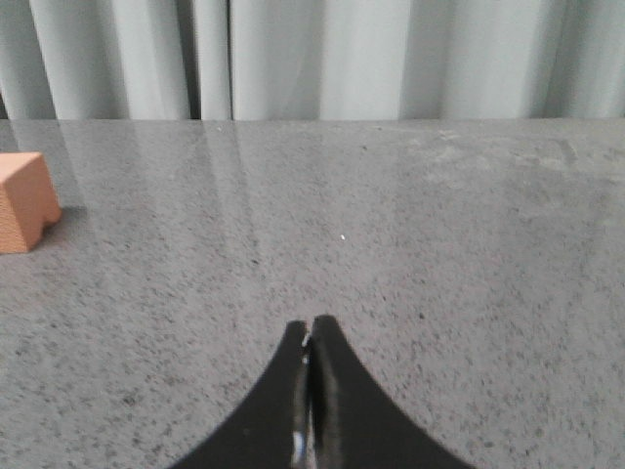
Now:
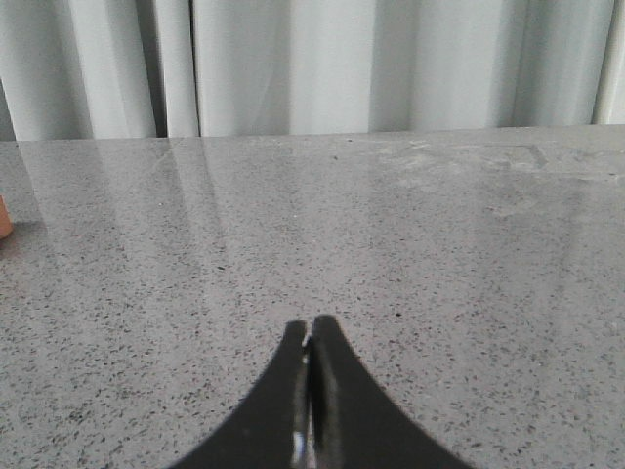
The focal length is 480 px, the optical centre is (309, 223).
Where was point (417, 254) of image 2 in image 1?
[441, 255]
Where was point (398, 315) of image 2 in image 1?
[421, 317]
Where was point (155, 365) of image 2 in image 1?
[198, 355]
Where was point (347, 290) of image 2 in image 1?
[373, 290]
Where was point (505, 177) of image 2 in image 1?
[533, 174]
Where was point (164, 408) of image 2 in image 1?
[206, 396]
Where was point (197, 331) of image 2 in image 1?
[235, 324]
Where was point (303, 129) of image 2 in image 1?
[333, 114]
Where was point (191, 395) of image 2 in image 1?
[230, 384]
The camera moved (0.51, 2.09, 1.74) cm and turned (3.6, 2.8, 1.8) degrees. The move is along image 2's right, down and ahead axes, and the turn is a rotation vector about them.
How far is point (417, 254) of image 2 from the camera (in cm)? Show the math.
Match in image 1: (441, 255)
Lens distortion: small
With the camera's turn undone = (441, 255) rotated by (-3.6, -2.8, -1.8) degrees = (418, 281)
Disparity in y = 281 - 254 = 27 px
Pixels from centre = 281 - 223 = 58 px
Depth = (focal length * move down - pixels from centre * move ahead) / disparity = (480 * 2.09 - 58 * 1.74) / 27 = (1003.2 - 100.92) / 27 = 902.28 / 27 = 33.4 cm
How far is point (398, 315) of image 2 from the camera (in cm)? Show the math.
Match in image 1: (421, 317)
Lens distortion: small
With the camera's turn undone = (421, 317) rotated by (-3.6, -2.8, -1.8) degrees = (401, 344)
Disparity in y = 344 - 315 = 29 px
Pixels from centre = 344 - 223 = 121 px
Depth = (focal length * move down - pixels from centre * move ahead) / disparity = (480 * 2.09 - 121 * 1.74) / 29 = (1003.2 - 210.54) / 29 = 792.66 / 29 = 27.3 cm
